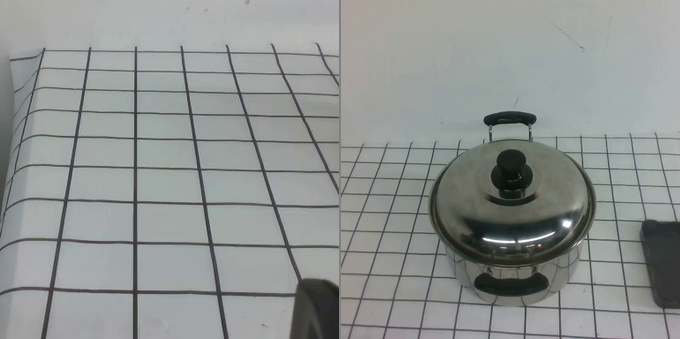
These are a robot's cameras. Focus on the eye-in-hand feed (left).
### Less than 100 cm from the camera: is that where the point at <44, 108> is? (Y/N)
Y

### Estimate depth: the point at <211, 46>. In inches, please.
around 22.2 in

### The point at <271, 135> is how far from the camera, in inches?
around 17.3 in

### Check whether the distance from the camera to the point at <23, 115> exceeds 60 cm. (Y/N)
N

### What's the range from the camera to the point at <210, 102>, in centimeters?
around 47.6 cm

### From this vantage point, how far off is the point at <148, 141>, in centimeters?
around 42.2 cm

